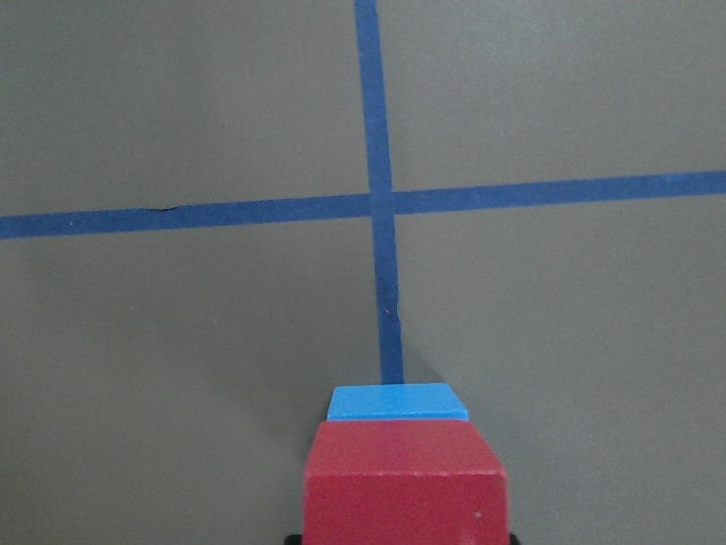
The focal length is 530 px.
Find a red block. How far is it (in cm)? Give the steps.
Location: (387, 481)
Edges: (305, 482), (506, 482)
Size in the image = 506 - 305 = 201 px
Actual size ~ 5.1 cm
Depth = focal length * actual size / size in the image = 530 * 5.1 / 201 = 13.4 cm
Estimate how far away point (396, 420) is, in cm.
17.2
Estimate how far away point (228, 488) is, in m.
0.233
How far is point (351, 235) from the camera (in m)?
0.231
